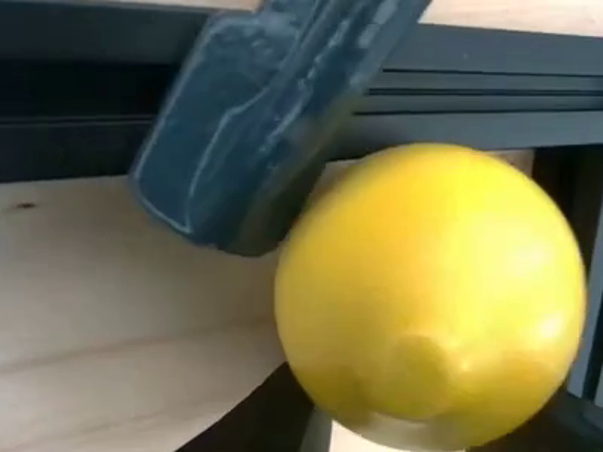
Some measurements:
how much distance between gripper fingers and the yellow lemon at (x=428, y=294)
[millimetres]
52
